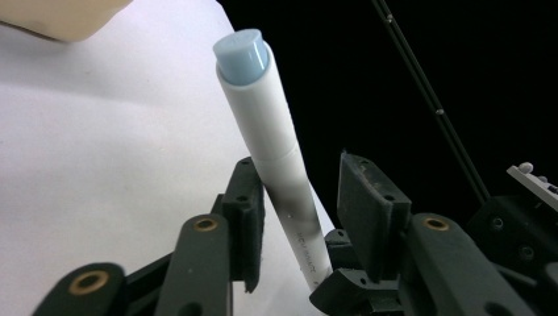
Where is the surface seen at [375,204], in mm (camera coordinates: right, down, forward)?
(26, 12, 75)

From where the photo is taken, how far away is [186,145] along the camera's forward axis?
23.5cm

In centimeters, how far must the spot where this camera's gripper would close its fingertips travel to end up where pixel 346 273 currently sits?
4.3

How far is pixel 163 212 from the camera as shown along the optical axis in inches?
7.12

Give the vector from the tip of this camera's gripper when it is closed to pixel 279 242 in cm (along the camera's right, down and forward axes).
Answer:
(-0.9, 8.2, 18.9)

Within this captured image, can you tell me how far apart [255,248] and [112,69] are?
187 millimetres

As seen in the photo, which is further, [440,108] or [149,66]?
[440,108]

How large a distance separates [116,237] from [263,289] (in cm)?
13.7

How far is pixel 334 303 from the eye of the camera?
0.117m

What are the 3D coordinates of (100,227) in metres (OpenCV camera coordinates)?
(-0.088, 0.034, 0.140)

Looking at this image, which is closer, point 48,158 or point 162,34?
point 48,158

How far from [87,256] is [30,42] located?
118mm

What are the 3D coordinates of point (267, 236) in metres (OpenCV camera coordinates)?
(-0.011, 0.078, 0.286)

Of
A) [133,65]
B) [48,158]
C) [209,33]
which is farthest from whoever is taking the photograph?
[209,33]

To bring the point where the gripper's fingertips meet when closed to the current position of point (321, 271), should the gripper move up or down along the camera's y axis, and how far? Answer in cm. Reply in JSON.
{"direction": "down", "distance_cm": 4.0}

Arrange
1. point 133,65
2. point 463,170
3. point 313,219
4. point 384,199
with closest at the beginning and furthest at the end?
point 384,199, point 313,219, point 133,65, point 463,170

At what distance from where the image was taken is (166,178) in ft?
0.647

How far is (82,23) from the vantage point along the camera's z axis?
15.3 centimetres

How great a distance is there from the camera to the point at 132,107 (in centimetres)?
19.9

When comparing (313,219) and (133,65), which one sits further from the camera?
(133,65)

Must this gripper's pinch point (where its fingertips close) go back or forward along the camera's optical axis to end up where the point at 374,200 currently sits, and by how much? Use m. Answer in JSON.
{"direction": "back", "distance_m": 0.038}

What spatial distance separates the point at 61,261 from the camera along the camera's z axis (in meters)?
0.119

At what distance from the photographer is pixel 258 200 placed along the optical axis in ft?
0.265

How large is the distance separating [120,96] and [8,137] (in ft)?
0.256

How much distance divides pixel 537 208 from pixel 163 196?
0.716ft

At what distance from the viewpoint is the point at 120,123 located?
0.599ft

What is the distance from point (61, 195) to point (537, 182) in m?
0.241
